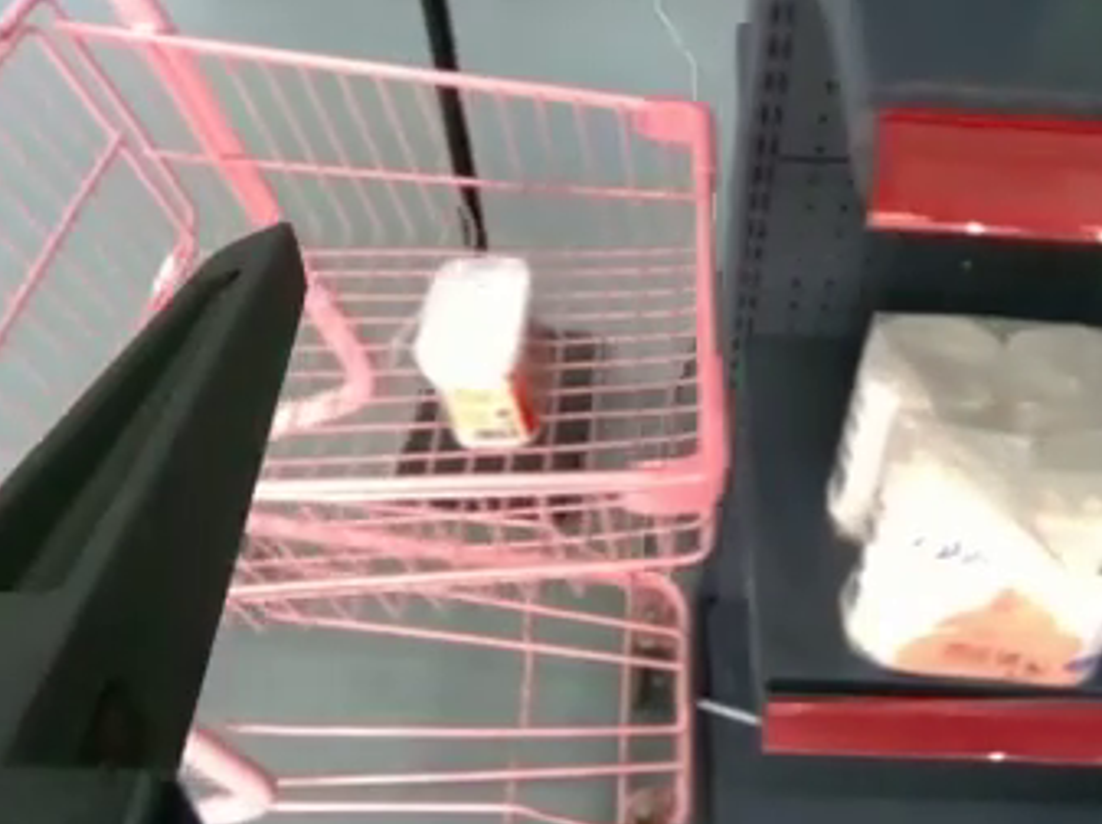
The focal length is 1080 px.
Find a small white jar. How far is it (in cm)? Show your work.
Position in the image: (472, 348)
Edge pixels: (413, 354), (528, 352)
Size in pixels = √((528 − 413)² + (354 − 352)²) = 115 px
Physical size ≈ 6.8 cm
Depth = focal length × physical size ÷ size in pixels = 1080 × 6.8 ÷ 115 = 63.9 cm
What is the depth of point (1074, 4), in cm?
39.5
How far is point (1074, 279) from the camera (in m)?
0.81
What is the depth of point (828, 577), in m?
0.71
